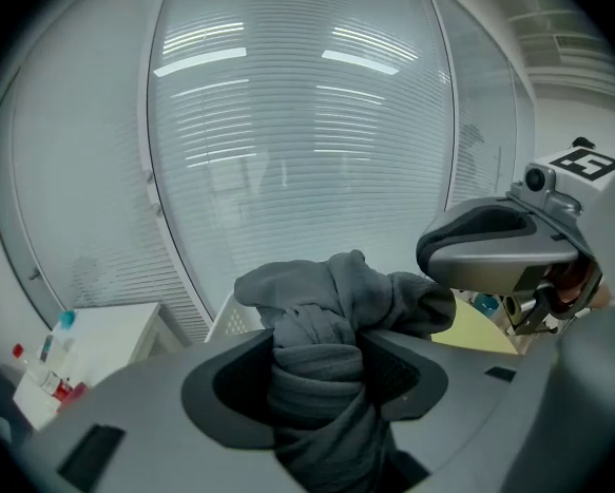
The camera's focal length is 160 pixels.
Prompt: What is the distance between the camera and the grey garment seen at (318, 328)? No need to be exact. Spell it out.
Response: nine centimetres

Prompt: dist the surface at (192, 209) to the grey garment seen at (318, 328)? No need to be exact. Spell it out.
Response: fifty centimetres

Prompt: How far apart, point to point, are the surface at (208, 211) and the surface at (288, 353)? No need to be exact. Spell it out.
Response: forty-eight centimetres

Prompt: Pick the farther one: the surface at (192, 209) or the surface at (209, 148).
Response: the surface at (192, 209)

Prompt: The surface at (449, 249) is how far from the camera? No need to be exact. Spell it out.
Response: seven centimetres

